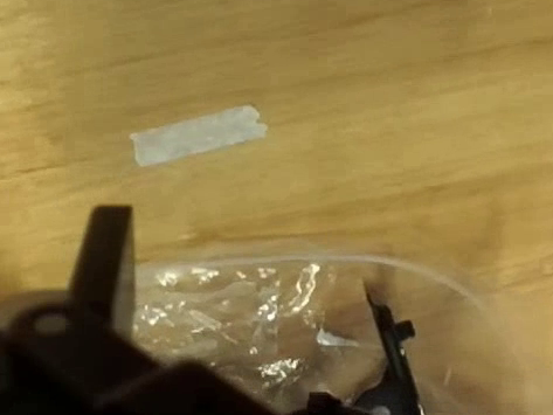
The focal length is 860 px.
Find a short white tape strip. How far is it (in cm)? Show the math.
Location: (200, 135)
Edges: (133, 152), (262, 119)
Size in the image = √((262 - 133)² + (152 - 119)²) = 133 px
Real size ≈ 4.1 cm
Distance = focal length · real size / size in the image = 860 · 4.1 / 133 = 26.5 cm
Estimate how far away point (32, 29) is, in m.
0.239
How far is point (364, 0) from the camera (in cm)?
24.6
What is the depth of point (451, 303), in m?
0.321
